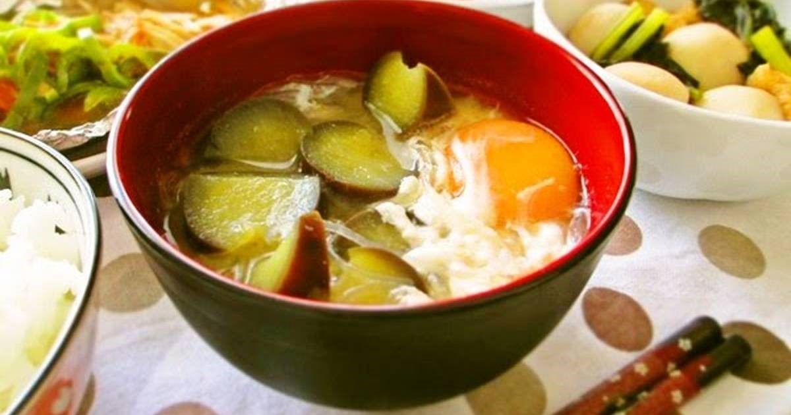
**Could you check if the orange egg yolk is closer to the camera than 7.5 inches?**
no

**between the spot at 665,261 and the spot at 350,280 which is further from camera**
the spot at 665,261

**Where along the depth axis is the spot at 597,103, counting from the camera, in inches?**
approx. 12.4 inches

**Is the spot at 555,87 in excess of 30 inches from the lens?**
no

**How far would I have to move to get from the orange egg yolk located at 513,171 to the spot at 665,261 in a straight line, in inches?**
approx. 2.0 inches

